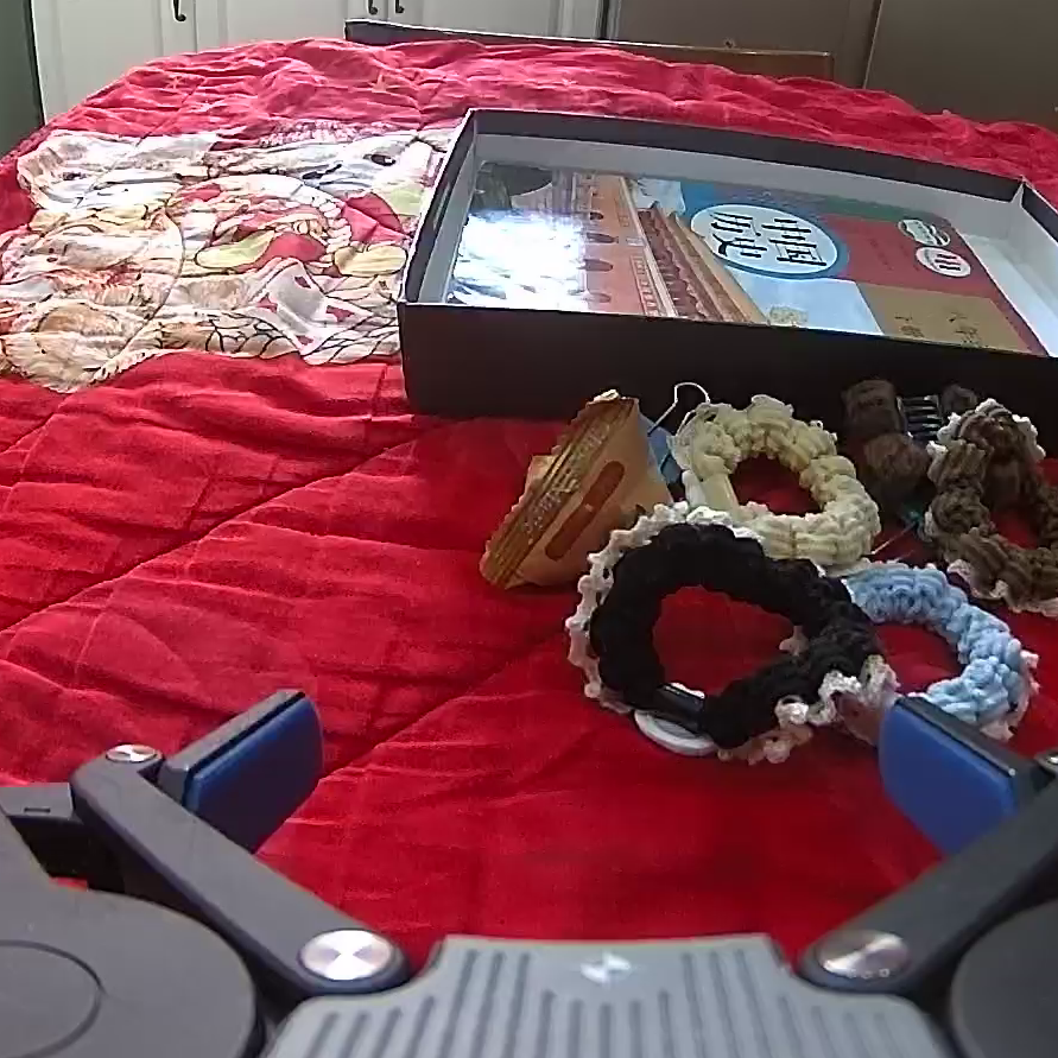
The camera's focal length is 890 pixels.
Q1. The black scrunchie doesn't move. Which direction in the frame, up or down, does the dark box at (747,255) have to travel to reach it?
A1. down

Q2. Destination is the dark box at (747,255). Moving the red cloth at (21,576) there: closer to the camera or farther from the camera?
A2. farther

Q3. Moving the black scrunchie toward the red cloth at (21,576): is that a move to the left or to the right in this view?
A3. left

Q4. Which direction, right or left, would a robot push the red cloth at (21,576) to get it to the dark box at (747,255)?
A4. right

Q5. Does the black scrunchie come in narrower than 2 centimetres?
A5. No.

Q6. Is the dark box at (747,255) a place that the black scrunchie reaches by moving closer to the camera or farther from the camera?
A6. farther

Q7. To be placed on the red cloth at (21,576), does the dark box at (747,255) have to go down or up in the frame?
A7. down

